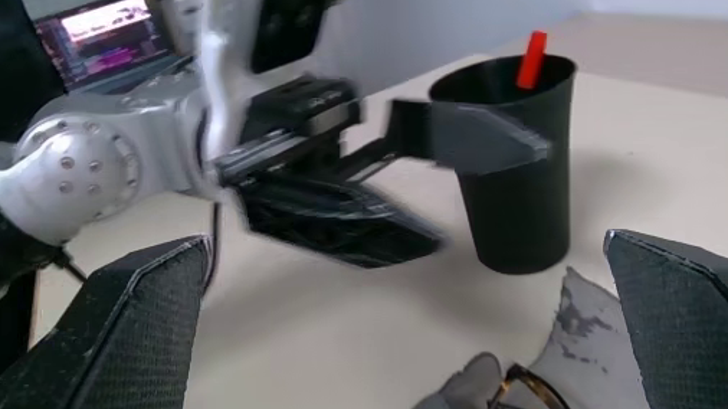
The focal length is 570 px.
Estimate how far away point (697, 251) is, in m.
0.08
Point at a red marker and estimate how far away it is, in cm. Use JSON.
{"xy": [530, 69], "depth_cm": 33.2}
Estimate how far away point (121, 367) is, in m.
0.07
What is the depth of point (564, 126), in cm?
30.5
